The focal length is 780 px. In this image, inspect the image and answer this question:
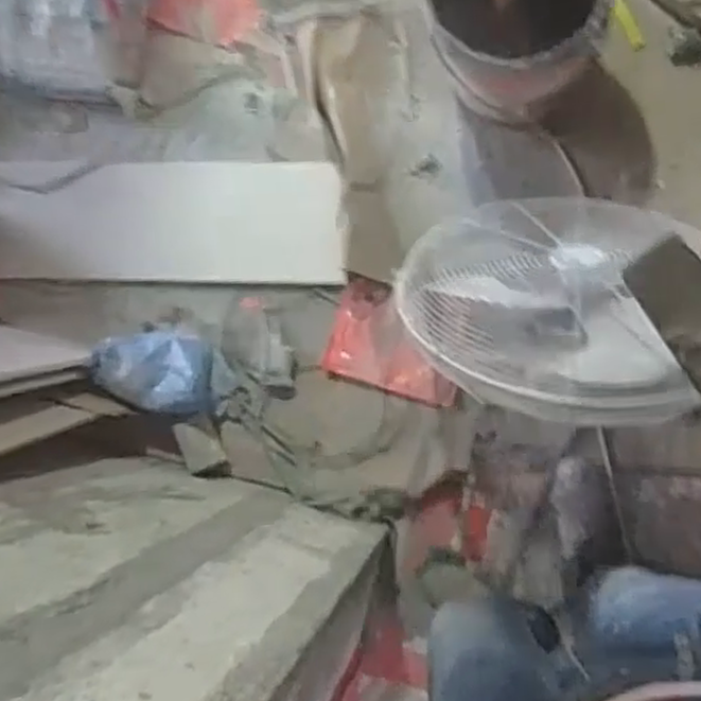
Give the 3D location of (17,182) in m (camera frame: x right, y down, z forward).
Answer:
(-0.741, -0.383, 1.833)

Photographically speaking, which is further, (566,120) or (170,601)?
(566,120)

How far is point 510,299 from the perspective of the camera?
124.8 centimetres

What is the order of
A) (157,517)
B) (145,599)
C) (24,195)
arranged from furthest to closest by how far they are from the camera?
1. (24,195)
2. (157,517)
3. (145,599)

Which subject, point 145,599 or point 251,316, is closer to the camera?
point 145,599

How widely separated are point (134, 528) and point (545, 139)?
3.338ft

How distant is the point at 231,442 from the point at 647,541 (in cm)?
85.8

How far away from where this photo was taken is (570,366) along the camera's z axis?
109.9 cm

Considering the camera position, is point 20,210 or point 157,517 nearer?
point 157,517

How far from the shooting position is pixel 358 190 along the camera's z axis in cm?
159.4

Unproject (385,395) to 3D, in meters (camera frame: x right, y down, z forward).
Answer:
(0.077, 0.086, 1.567)

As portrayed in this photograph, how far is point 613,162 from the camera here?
59.03 inches

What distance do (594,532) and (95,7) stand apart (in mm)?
1493

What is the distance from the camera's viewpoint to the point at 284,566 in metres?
1.145

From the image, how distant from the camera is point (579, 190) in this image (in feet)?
4.906

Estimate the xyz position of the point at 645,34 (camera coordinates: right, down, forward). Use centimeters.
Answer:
(60.0, -64.1, 149.9)

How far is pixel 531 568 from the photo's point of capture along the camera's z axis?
155.9 centimetres

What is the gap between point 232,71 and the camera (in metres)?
1.716

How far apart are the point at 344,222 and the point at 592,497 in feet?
2.390

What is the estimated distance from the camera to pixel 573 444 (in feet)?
4.904

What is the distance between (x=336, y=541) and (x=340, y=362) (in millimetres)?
387

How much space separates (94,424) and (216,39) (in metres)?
0.844

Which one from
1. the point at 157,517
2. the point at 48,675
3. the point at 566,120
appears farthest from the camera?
the point at 566,120
